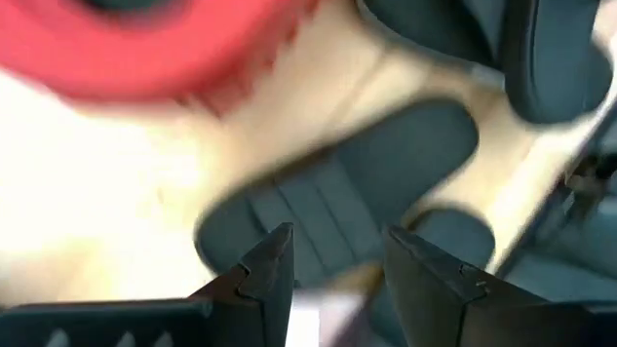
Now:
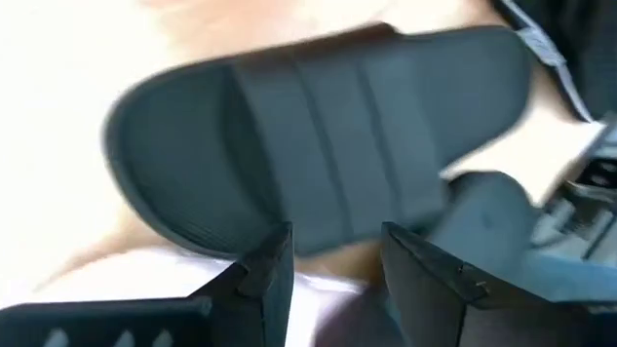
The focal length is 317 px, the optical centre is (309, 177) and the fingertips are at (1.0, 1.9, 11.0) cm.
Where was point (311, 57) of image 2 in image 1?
[284, 180]
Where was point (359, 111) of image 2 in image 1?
[315, 204]
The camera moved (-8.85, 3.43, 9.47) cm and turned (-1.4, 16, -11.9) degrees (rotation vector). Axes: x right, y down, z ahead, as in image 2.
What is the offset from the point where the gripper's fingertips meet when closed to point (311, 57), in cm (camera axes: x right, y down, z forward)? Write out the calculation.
Same point in image 1: (284, 180)
Lens distortion: small
Corrected for the turn = (284, 180) rotated by (1.4, -16, 11.9) degrees = (192, 157)
Shift in x = 192 - 311 = -119 px
Pixels from centre = 192 - 309 = -117 px
Depth = (focal length × move right - pixels from centre × move ahead) / shift = (317 × (-8.85) - (-117) × 9.47) / (-119) = (-2805.45 - (-1107.99)) / (-119) = -1697.46 / (-119) = 14.3 cm
Right of the camera = (x - centre x) × depth / focal length = (311 - 309) × 14.3 / 317 = 0.1 cm
Down from the camera = (y - centre y) × depth / focal length = (57 - 177) × 14.3 / 317 = -5.4 cm
Offset = (right, down, depth) - fingertips = (0.1, -5.4, 14.3) - (1.0, 1.9, 11.0) = (-0.9, -7.3, 3.3) cm
Would closing now pinch that exact spot? no
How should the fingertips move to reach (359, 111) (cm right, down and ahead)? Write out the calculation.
Same point in image 1: (315, 204)
Lens distortion: small
Corrected for the turn = (315, 204) rotated by (1.4, -16, 11.9) degrees = (220, 188)
Shift in x = 220 - 359 = -139 px
Pixels from centre = 220 - 309 = -89 px
Depth = (focal length × move right - pixels from centre × move ahead) / shift = (317 × (-8.85) - (-89) × 9.47) / (-139) = (-2805.45 - (-842.83)) / (-139) = -1962.62 / (-139) = 14.1 cm
Right of the camera = (x - centre x) × depth / focal length = (359 - 309) × 14.1 / 317 = 2.2 cm
Down from the camera = (y - centre y) × depth / focal length = (111 - 177) × 14.1 / 317 = -2.9 cm
Offset = (right, down, depth) - fingertips = (2.2, -2.9, 14.1) - (1.0, 1.9, 11.0) = (1.2, -4.8, 3.1) cm
Would closing now pinch that exact spot? no
